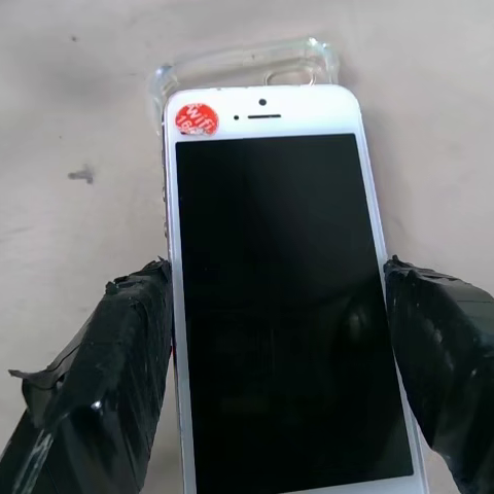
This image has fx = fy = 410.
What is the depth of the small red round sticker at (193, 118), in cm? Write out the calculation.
Real size: about 1.2 cm
Opposite edges: (175, 118), (217, 118)
Size in pixels = 217 - 175 = 42 px
Depth = focal length * real size / size in pixels = 410 * 1.2 / 42 = 11.7 cm
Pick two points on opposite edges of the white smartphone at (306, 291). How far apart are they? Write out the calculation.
Real size: about 5.1 cm
Opposite edges: (174, 301), (383, 286)
Size in pixels = sqrt((383 - 174)^2 + (301 - 286)^2) = 210 px
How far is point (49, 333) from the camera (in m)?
0.112
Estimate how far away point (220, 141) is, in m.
0.110
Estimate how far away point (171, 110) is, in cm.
11.3
